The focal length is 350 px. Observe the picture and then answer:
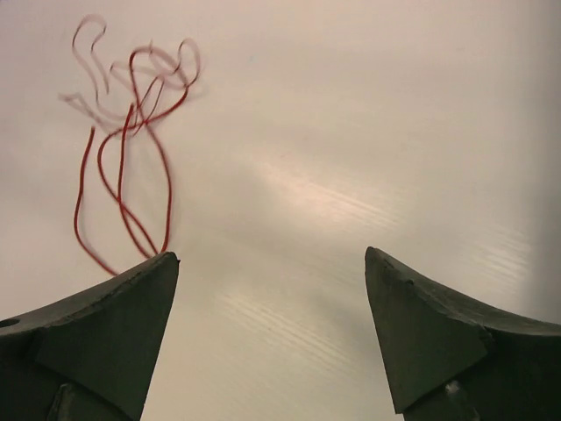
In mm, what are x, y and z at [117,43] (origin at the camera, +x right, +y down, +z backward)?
(-191, -196, -396)

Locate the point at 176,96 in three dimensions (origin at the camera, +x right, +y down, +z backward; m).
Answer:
(-0.106, -0.117, -0.346)

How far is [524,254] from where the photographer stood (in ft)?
0.687

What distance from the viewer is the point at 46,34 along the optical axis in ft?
1.505

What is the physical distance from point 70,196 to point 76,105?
0.111 m

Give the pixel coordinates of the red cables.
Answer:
(132,114)

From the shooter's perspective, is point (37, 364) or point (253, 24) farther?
point (253, 24)

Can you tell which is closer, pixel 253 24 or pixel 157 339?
pixel 157 339

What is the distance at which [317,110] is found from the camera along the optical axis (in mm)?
280

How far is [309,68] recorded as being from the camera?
289 millimetres

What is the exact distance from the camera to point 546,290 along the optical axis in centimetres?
20.2

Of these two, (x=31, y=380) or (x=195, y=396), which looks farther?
(x=195, y=396)

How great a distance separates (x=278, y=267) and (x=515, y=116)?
0.194 m

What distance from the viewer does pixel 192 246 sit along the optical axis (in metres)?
0.309

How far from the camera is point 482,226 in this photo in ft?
0.724

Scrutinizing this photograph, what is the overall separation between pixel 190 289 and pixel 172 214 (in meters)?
0.073

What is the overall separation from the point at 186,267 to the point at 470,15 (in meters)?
0.297

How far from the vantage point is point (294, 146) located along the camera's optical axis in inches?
11.18
